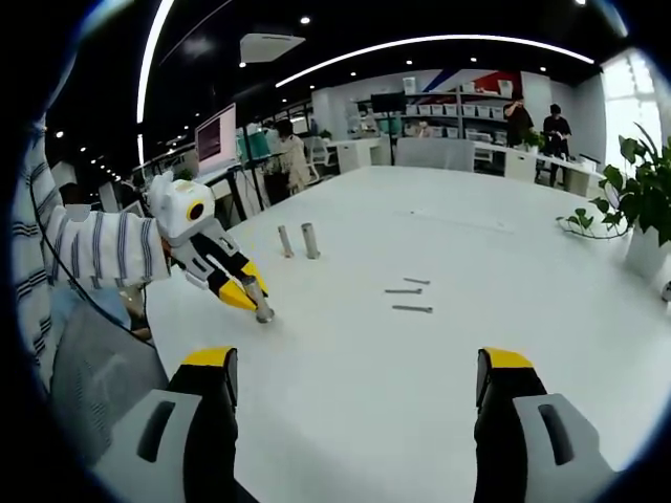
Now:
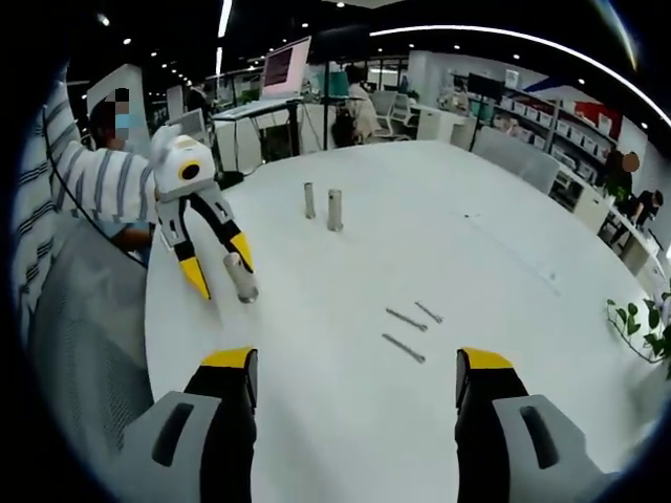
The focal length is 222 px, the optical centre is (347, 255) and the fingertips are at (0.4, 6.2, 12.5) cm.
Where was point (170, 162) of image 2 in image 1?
[176, 205]
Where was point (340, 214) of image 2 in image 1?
[315, 243]
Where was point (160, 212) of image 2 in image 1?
[178, 255]
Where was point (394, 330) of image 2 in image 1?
[399, 301]
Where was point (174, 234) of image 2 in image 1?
[201, 269]
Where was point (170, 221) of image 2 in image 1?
[192, 260]
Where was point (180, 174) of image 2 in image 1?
[188, 215]
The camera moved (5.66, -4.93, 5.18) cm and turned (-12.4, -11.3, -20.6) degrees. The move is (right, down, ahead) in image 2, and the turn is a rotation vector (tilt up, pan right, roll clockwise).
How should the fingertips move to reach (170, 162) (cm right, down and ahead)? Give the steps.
In image 1: (176, 205)
Lens distortion: too large to triangulate
Depth ≈ 16.0 cm
Right of the camera ≈ -18.5 cm
Down from the camera ≈ -9.6 cm
Offset = (right, down, depth) - fingertips = (-18.5, -9.6, 16.0) - (0.4, 6.2, 12.5) = (-18.9, -15.8, 3.5) cm
Between the fingers? no
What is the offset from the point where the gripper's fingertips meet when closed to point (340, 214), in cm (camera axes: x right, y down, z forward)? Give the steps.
In image 1: (315, 243)
Lens distortion: small
With the camera's turn undone = (315, 243) rotated by (12.4, 11.3, 20.6) degrees = (373, 192)
Parallax in x = 373 - 340 = 33 px
Pixels from centre = 373 - 347 = 26 px
Depth = (focal length × move right - pixels from centre × move ahead) / parallax = (222 × 5.66 - 26 × 5.18) / 33 = (1256.52 - 134.68) / 33 = 1121.84 / 33 = 34.0 cm
Right of the camera = (x - centre x) × depth / focal length = (340 - 347) × 34.0 / 222 = -1.1 cm
Down from the camera = (y - centre y) × depth / focal length = (214 - 255) × 34.0 / 222 = -6.3 cm
Offset = (right, down, depth) - fingertips = (-1.1, -6.3, 34.0) - (0.4, 6.2, 12.5) = (-1.5, -12.5, 21.5) cm
Between the fingers? no
